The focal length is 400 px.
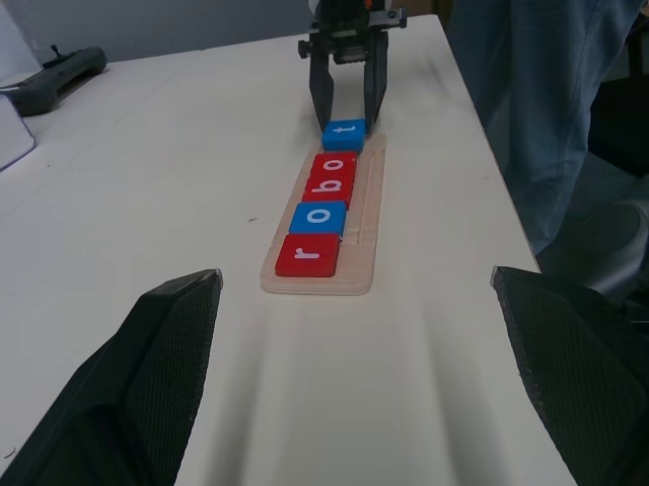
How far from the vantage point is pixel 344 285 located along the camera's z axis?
0.199 meters

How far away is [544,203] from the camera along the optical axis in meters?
0.824

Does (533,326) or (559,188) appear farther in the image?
(559,188)

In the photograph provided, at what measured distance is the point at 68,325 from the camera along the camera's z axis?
21.5 cm

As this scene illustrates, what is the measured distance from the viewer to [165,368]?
7.0 cm

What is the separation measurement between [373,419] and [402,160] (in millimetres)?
194

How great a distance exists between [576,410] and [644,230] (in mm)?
340

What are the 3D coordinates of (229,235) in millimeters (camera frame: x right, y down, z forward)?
(-61, -6, 255)

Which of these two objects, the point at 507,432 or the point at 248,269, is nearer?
the point at 507,432

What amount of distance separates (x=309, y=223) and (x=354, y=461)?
131 mm

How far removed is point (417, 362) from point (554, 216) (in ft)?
2.667

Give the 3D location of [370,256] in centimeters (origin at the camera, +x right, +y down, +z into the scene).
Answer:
(2.4, 0.6, 21.1)

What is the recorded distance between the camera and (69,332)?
21.0 cm

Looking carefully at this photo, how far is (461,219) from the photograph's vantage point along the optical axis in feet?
0.756

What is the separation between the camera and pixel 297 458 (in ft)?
0.472

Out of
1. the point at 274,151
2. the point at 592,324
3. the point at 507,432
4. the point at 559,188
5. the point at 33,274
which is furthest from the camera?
the point at 559,188

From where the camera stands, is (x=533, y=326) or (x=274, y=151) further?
(x=274, y=151)

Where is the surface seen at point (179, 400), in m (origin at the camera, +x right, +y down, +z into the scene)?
(-0.027, 0.030, 0.075)

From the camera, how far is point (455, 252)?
8.32 inches

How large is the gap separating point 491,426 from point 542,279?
0.081 metres

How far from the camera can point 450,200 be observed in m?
0.246

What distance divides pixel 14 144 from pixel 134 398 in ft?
1.573

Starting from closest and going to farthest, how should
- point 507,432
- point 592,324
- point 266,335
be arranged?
point 592,324 → point 507,432 → point 266,335
